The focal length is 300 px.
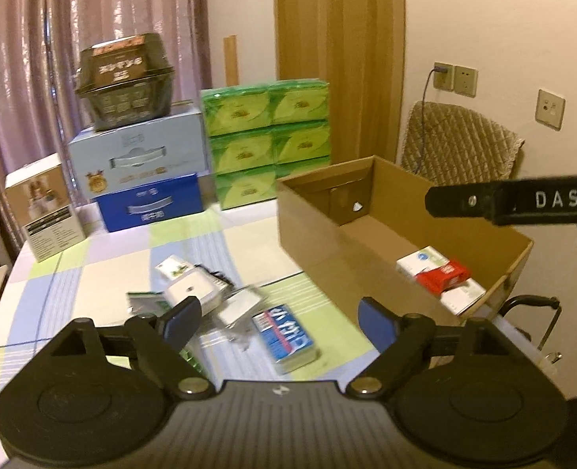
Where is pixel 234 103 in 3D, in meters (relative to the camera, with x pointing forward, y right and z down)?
(0.517, -0.102, -0.251)

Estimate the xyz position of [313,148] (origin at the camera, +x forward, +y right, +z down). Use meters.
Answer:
(0.624, 0.056, -0.189)

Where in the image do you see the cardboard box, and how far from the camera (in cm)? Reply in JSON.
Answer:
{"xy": [310, 229], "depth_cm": 39.3}

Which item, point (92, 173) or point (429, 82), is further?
point (429, 82)

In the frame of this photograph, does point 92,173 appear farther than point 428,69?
No

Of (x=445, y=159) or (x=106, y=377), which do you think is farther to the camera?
(x=445, y=159)

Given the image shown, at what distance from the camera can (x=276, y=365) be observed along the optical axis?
329 mm

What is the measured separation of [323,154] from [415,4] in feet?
2.353

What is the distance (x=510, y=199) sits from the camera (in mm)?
94

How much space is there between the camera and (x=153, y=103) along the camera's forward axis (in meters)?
0.476

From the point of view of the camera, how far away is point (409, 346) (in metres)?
0.078

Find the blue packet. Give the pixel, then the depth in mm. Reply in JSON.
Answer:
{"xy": [286, 339], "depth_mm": 326}

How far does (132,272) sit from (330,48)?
78.5 centimetres

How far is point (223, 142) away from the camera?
550 mm

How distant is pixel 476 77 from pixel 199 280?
0.907m

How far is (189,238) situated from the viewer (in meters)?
0.544

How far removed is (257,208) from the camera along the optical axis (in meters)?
0.630

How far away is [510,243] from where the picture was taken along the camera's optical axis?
1.072 feet

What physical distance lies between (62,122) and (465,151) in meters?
1.697
